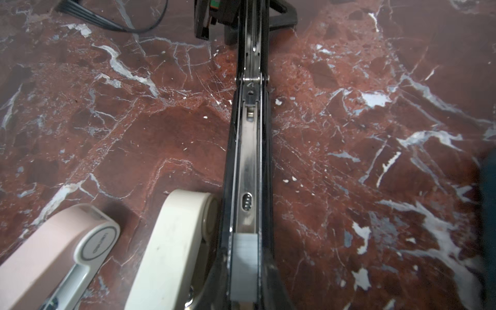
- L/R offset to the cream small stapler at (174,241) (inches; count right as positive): -1.3
